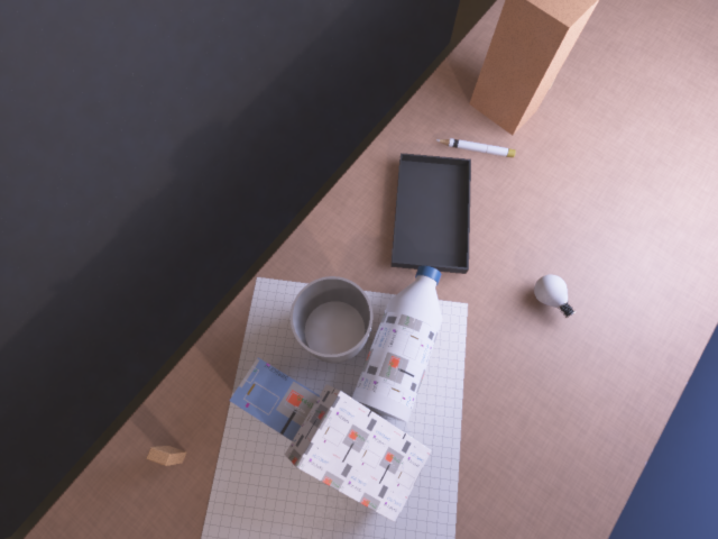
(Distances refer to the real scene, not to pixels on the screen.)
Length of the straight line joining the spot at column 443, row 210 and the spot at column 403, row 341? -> About 21.9 cm
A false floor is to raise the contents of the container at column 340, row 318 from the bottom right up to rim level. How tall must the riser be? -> About 8.0 cm
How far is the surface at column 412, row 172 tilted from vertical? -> About 90 degrees
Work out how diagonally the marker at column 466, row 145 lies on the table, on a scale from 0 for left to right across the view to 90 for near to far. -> About 12 degrees
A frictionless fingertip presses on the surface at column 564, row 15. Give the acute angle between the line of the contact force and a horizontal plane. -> About 90 degrees
